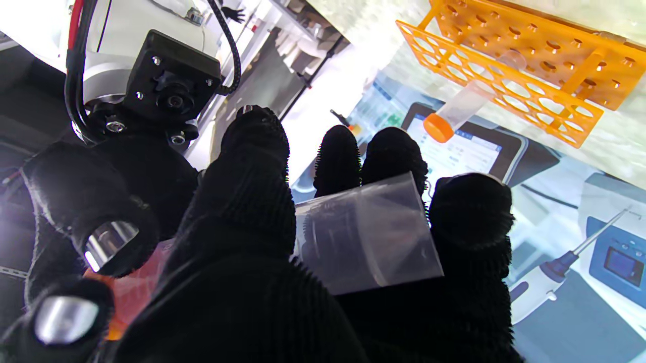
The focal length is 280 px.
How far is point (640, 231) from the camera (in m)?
0.46
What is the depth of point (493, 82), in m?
0.28
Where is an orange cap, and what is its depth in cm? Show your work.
Location: (438, 129)
Edges: (426, 116), (449, 139)
Apparent size = sqrt((449 - 426)^2 + (139 - 116)^2) = 33 px
True size: about 3.4 cm
Distance from the camera = focal length * true size / apparent size = 280 * 3.4 / 33 = 28.8 cm
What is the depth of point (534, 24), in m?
0.24
